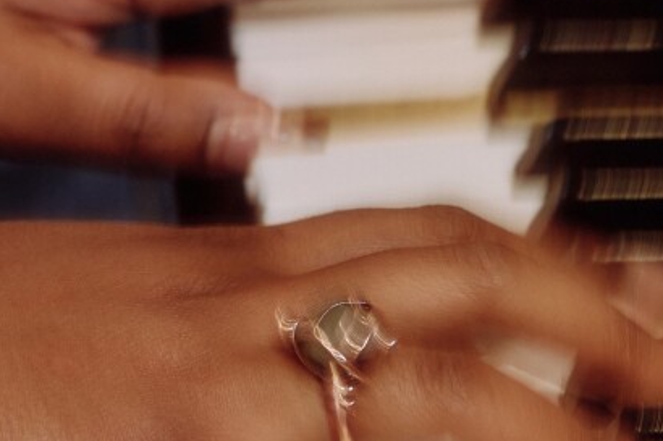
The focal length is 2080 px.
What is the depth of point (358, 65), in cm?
35.7
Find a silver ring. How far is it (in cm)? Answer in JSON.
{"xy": [338, 359], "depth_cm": 31.2}
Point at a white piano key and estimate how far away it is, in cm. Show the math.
Location: (401, 175)
Edge pixels: (249, 178), (540, 184)
Apparent size = √((540 − 249)² + (184 − 178)²) = 291 px
Real size ≈ 4.8 cm
Distance = focal length × real size ÷ apparent size = 2080 × 4.8 ÷ 291 = 34.3 cm
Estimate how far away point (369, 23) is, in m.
0.366
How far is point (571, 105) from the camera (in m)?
0.342
